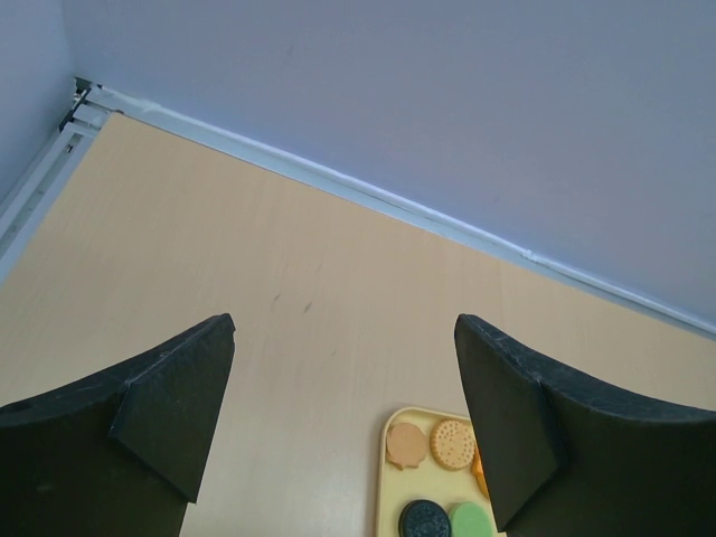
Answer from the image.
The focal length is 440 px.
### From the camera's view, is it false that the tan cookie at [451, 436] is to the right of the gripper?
No

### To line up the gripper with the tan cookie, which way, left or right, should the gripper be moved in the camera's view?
Right

